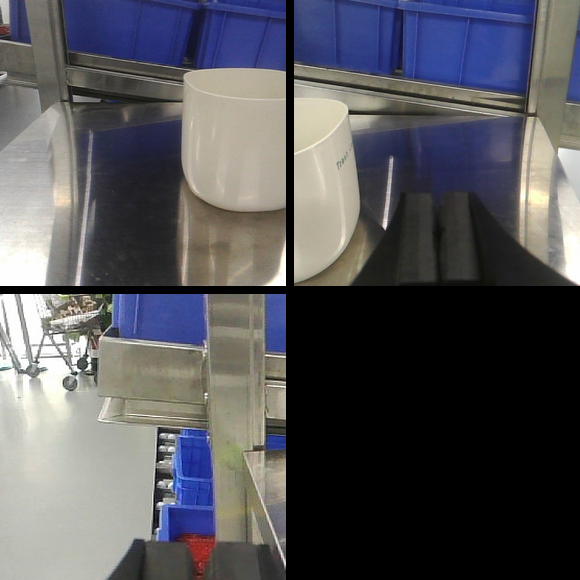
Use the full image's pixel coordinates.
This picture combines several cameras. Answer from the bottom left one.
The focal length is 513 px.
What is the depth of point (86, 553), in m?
1.707
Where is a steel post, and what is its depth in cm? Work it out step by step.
Location: (234, 372)
Opposite edges: (208, 389), (264, 389)
Apparent size = 264 − 208 = 56 px
True size ≈ 6.1 cm
Distance from the camera = focal length × true size ÷ apparent size = 513 × 6.1 ÷ 56 = 55.9 cm
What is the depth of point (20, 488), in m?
2.212
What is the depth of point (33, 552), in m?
1.729
